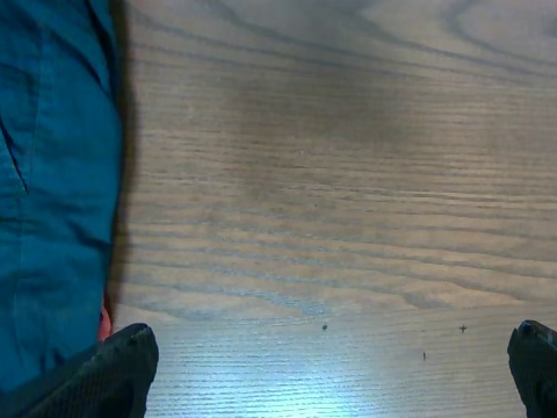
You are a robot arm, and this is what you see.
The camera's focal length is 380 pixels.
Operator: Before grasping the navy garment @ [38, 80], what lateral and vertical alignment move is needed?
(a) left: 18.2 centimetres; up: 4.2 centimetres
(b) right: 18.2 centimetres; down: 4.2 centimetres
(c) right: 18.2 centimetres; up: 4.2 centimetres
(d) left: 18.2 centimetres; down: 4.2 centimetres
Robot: (a)
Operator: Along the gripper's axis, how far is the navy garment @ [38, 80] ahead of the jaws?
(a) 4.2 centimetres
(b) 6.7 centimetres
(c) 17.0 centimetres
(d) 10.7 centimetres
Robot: (c)
